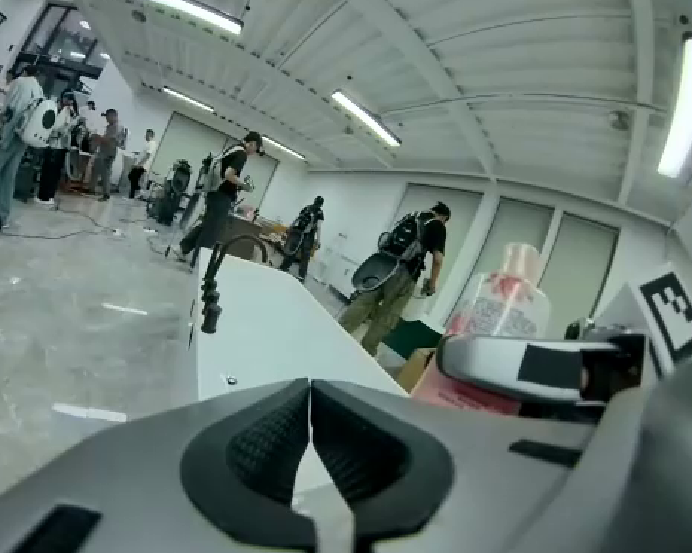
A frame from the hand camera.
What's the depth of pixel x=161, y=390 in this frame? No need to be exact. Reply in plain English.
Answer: The image puts pixel x=161, y=390 at a depth of 0.8 metres.
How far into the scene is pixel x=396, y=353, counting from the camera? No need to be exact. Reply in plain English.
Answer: The camera is separated from pixel x=396, y=353 by 2.9 metres.
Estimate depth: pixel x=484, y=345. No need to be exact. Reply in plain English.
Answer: Pixel x=484, y=345 is at a depth of 0.1 metres.
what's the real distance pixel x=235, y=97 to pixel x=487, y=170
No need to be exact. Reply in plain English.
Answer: The estimated distance from pixel x=487, y=170 to pixel x=235, y=97 is 4.9 metres.
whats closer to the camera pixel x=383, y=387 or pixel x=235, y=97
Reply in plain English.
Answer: When pixel x=383, y=387 and pixel x=235, y=97 are compared by distance to the camera, the closer is pixel x=383, y=387.
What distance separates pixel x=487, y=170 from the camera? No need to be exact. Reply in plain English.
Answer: The distance between the camera and pixel x=487, y=170 comes out to 2.8 metres.
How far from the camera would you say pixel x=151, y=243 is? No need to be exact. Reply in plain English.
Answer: As far as I can tell, pixel x=151, y=243 is 2.3 metres from the camera.
